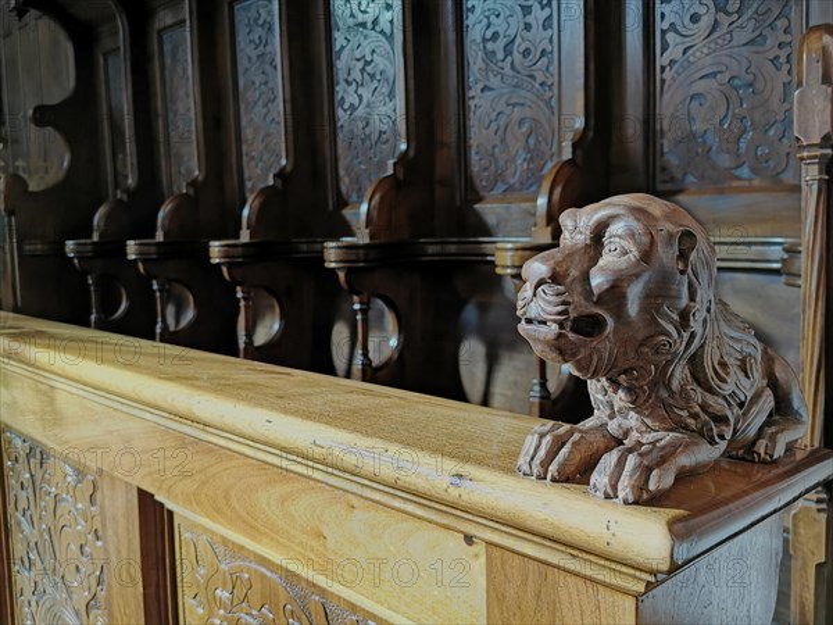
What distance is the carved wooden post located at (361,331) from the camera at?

277.5 cm.

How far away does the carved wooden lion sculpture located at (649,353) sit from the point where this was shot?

113.7 cm.

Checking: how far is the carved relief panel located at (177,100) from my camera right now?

402.2 cm.

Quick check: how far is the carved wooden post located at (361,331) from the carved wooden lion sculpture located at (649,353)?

167.1 cm.

